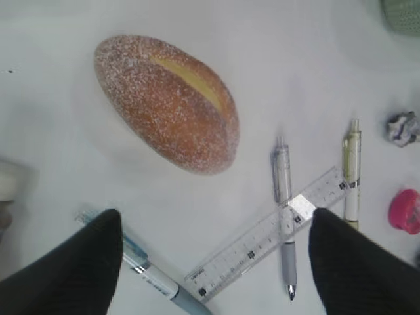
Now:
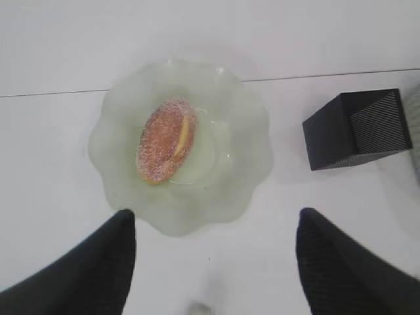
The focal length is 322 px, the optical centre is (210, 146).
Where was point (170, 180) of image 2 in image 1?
out of view
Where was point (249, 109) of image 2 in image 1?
out of view
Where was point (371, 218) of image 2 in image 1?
[311, 34]
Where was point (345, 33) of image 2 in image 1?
out of view
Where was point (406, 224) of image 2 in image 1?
[356, 51]
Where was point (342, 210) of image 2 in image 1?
[270, 16]
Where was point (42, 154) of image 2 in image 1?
out of view
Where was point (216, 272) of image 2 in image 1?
[28, 99]
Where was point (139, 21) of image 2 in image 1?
out of view
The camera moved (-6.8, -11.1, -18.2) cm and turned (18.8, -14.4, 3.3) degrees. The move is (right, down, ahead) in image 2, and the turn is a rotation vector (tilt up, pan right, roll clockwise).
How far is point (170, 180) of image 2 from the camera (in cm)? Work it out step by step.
Same point in image 1: out of view, so can't triangulate
Depth by eye ≈ 42.7 cm
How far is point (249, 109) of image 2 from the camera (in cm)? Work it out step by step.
Same point in image 1: out of view, so can't triangulate
Depth by eye ≈ 41.4 cm
